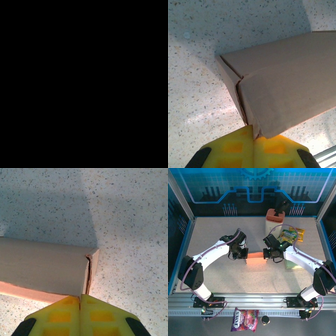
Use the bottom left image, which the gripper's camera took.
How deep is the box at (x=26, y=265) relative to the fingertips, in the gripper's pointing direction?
28 mm
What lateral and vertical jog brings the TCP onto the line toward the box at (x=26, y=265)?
left by 43 mm, then up by 10 mm
